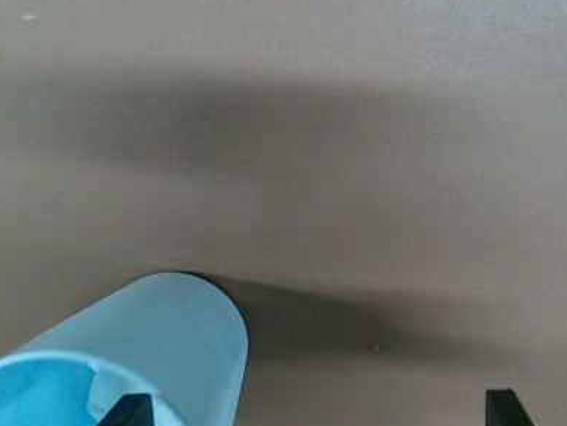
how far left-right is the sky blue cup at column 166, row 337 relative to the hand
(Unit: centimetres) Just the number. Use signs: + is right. -5.0
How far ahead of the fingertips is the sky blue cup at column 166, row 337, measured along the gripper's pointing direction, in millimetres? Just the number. 17
